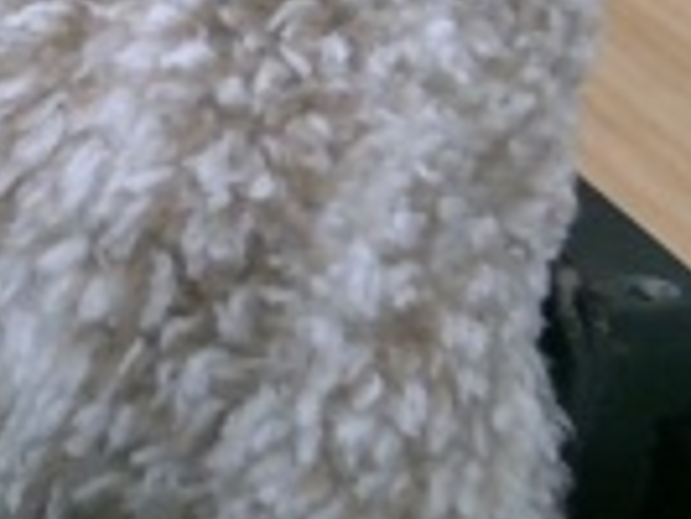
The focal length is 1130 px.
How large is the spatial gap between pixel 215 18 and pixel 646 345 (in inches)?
1.36

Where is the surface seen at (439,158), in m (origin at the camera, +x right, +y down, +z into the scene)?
(0.005, -0.006, 0.072)

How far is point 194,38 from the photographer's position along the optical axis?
67 millimetres

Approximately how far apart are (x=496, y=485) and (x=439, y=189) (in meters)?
0.018

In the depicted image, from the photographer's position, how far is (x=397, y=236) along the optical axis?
7.1 cm

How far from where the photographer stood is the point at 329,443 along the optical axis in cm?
6.8

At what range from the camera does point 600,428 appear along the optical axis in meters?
0.080

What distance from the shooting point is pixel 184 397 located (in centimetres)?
6.6

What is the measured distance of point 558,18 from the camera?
77mm

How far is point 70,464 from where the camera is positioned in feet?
0.214

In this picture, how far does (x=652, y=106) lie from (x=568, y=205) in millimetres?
242

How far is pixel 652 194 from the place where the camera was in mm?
304

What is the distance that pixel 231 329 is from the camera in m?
0.067

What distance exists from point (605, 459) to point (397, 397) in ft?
0.059

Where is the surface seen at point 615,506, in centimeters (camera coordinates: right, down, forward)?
(1.7, 1.6, 8.2)

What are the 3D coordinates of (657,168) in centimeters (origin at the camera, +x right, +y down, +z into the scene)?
(7.5, -2.4, 30.7)
